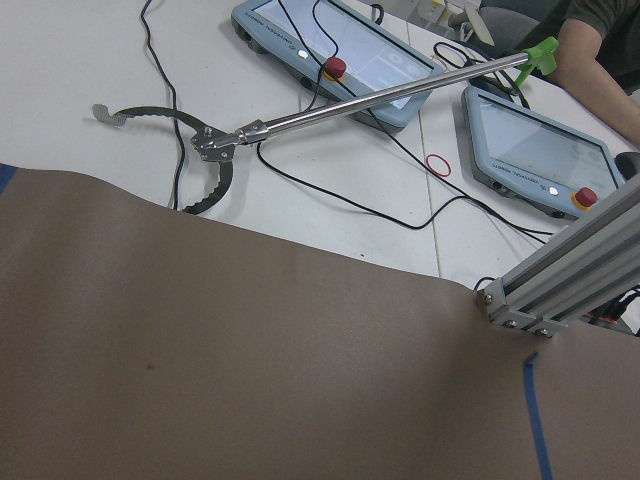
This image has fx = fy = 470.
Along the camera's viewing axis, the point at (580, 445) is 34.8cm out.
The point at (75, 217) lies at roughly 30.1cm from the camera.
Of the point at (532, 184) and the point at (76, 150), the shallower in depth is the point at (76, 150).
